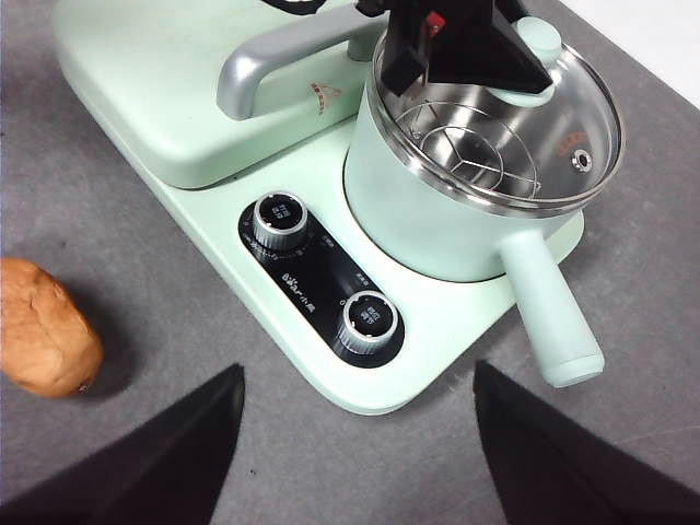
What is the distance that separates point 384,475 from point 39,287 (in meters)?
0.235

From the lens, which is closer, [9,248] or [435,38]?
[435,38]

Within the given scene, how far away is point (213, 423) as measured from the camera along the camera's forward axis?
0.101 m

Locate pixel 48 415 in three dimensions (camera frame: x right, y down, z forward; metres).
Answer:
(-0.183, 0.091, 0.292)

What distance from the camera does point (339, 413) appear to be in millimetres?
328

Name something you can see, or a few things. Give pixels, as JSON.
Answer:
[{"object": "wire steaming rack", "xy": [471, 148]}]

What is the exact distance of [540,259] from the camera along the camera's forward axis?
10.82 inches

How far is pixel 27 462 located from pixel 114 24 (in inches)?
11.02

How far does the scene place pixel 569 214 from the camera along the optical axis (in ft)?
0.923

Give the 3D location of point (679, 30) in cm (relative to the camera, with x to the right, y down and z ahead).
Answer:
(37.3, -26.8, 57.1)

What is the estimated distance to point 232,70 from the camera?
0.295m

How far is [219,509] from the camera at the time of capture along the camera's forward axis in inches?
11.32

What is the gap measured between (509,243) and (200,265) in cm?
21.6

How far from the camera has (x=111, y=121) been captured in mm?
329

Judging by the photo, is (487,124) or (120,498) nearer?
(120,498)

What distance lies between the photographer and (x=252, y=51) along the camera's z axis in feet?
0.967

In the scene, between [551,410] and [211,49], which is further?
[211,49]

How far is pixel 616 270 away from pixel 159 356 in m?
0.383
